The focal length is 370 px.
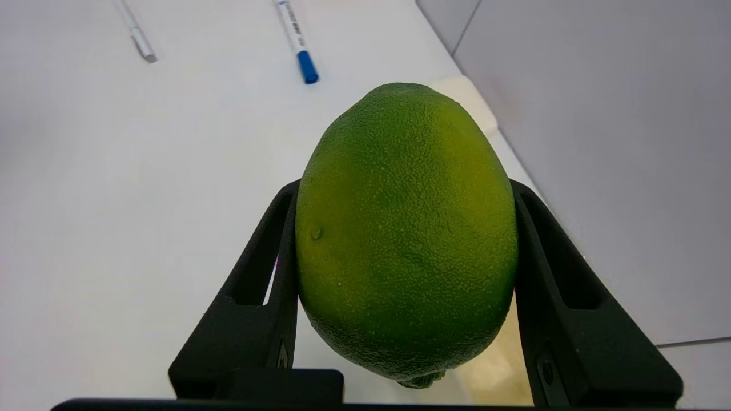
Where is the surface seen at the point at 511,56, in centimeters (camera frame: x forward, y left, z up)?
(40.8, -15.9, 16.8)

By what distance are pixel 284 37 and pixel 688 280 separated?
48.5cm

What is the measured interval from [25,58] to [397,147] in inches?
19.09

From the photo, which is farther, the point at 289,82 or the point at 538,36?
the point at 289,82

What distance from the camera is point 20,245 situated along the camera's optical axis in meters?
0.30

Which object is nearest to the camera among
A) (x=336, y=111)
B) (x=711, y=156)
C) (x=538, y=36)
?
(x=711, y=156)

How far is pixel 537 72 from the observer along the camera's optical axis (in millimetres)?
381

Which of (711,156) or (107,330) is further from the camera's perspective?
(107,330)

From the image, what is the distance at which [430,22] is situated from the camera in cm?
52.8

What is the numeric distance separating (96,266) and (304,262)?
301mm

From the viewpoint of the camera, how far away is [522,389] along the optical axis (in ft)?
1.06

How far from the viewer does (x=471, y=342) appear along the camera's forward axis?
8.7 cm

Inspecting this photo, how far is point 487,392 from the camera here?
317mm

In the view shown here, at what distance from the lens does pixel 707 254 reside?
0.28 metres

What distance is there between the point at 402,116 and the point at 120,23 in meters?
0.48

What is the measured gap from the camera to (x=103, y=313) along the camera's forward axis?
29.2cm

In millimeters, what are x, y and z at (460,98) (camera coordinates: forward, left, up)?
(455, -113, 135)

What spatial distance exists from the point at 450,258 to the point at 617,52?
31.7 cm

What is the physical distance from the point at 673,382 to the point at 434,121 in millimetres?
69

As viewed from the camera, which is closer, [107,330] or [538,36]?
[107,330]

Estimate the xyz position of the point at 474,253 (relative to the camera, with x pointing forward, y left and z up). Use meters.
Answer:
(0.084, -0.024, -0.010)

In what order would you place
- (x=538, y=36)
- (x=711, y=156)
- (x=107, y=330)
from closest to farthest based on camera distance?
1. (x=711, y=156)
2. (x=107, y=330)
3. (x=538, y=36)

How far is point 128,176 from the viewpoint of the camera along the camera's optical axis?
1.134 feet
